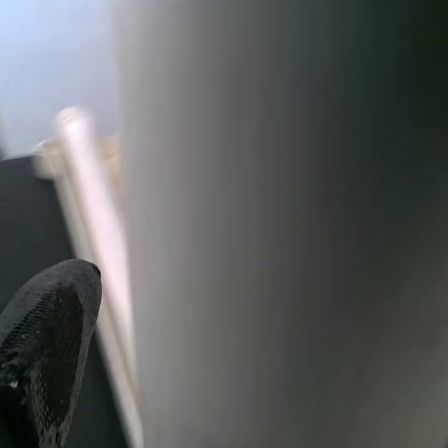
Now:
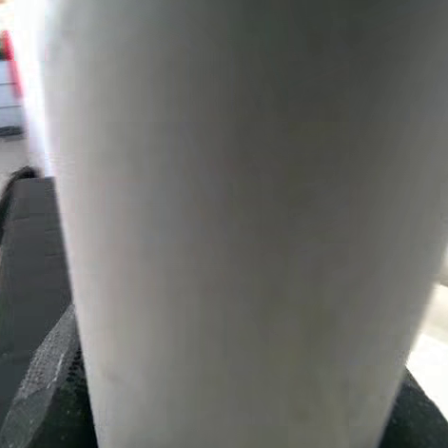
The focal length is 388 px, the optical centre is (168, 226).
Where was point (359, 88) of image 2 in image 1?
out of view
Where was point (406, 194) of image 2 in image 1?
out of view
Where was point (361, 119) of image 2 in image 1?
out of view
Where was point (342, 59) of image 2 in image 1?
out of view
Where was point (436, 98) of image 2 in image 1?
out of view
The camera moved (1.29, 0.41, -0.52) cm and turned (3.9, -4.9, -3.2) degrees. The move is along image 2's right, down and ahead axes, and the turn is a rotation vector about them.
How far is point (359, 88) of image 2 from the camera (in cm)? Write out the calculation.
In image 1: out of view, so can't triangulate
Estimated depth ~ 3.7 cm
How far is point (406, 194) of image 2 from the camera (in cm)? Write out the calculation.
In image 1: out of view, so can't triangulate
Estimated depth ~ 4.3 cm
